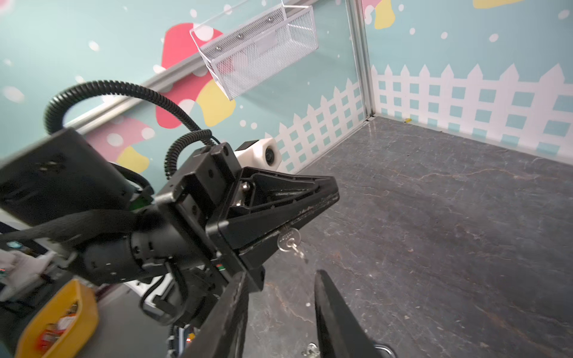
Tell me which of the surface at (224,254) and the surface at (512,11) sits nearer to the lens.
Options: the surface at (224,254) | the surface at (512,11)

the surface at (224,254)

Is the small silver key near (289,241) less than 9 centimetres away from where the picture was taken?
Options: No | Yes

No

What's the camera depth reading for the surface at (44,87)?
Options: 42.7 centimetres | 21.9 centimetres

42.7 centimetres

